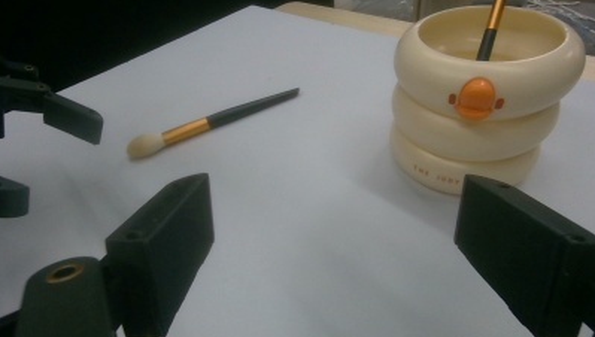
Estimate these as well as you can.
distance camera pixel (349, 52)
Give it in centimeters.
~41 cm
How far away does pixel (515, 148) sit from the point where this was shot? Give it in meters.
~0.19 m
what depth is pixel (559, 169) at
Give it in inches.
~9 in
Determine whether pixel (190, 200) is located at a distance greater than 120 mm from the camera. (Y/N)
N
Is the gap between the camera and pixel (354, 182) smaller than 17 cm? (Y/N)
N
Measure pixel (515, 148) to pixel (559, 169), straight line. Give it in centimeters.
~8 cm
